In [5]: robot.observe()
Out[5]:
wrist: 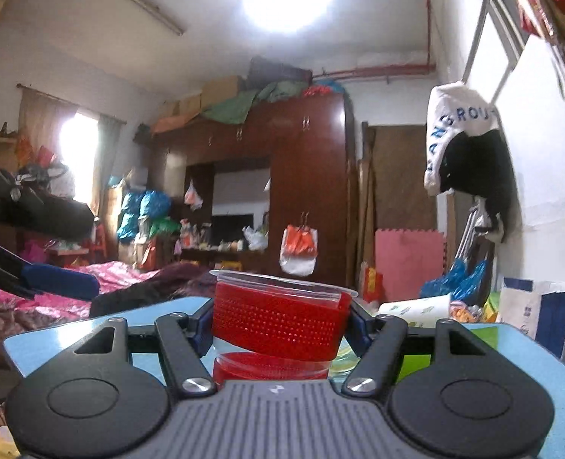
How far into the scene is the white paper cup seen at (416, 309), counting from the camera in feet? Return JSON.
{"result_ft": 0.9}

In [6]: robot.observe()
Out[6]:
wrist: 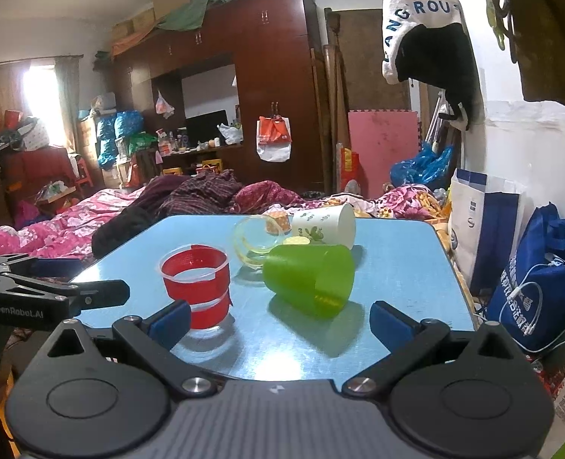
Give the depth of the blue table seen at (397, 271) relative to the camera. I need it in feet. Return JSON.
{"result_ft": 1.1}

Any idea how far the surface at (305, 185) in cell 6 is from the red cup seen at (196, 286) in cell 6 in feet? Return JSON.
{"result_ft": 8.2}

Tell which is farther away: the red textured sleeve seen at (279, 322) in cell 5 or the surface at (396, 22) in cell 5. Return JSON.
{"result": "surface at (396, 22) in cell 5"}

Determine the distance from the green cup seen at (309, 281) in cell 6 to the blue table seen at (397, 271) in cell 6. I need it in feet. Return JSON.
{"result_ft": 0.5}

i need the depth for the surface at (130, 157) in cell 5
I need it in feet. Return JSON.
{"result_ft": 12.4}

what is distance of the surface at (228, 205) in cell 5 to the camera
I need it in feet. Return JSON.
{"result_ft": 11.9}

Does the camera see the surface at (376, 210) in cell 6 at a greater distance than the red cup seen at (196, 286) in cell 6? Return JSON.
{"result": true}

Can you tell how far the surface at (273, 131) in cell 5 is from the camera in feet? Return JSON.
{"result_ft": 9.4}

